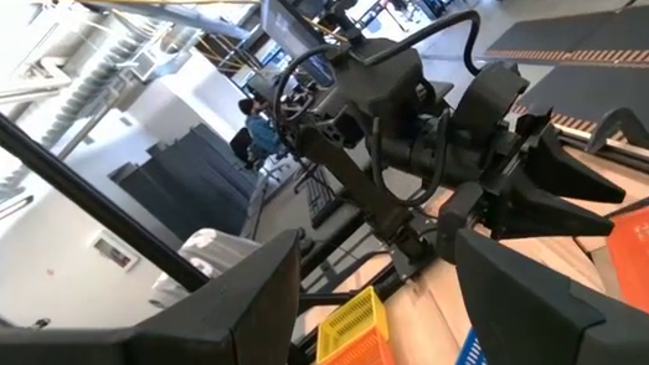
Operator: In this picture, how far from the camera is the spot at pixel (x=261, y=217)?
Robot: 5.08 m.
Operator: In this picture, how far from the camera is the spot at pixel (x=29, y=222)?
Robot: 4.89 m.
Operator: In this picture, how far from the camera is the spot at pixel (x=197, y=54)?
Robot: 5.33 m.
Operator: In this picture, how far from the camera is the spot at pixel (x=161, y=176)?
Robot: 4.89 m.
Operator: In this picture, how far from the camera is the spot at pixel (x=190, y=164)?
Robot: 5.12 m.
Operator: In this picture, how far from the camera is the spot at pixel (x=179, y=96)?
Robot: 5.36 m.
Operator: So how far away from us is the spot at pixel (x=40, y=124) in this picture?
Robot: 4.31 m.
